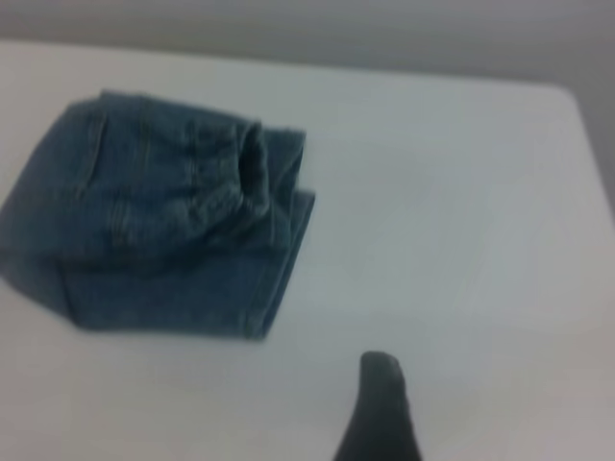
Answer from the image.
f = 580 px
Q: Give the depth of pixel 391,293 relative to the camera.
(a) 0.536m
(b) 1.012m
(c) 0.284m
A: a
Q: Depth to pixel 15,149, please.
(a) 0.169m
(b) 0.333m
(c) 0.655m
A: c
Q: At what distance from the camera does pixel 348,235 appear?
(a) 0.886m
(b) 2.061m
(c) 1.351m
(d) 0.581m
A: d
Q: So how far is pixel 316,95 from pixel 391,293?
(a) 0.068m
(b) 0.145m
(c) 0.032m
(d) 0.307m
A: d
